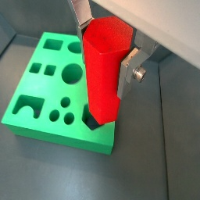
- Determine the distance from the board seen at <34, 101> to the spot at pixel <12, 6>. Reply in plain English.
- Straight-line distance, the board seen at <34, 101> to the spot at pixel <12, 6>: 27 cm.
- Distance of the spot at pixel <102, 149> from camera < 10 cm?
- No
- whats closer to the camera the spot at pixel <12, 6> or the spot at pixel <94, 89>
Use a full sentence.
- Of the two, the spot at pixel <12, 6> and the spot at pixel <94, 89>, the one nearest the camera is the spot at pixel <94, 89>.
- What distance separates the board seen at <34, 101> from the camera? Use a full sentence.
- The image puts the board seen at <34, 101> at a depth of 29 cm.
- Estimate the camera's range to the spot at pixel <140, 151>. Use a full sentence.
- Relative to the camera, the spot at pixel <140, 151> sits at a depth of 27 cm.
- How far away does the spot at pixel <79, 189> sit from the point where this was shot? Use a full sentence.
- The depth of the spot at pixel <79, 189> is 24 cm.
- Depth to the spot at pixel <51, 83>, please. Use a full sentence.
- The distance from the camera to the spot at pixel <51, 83> is 29 cm.
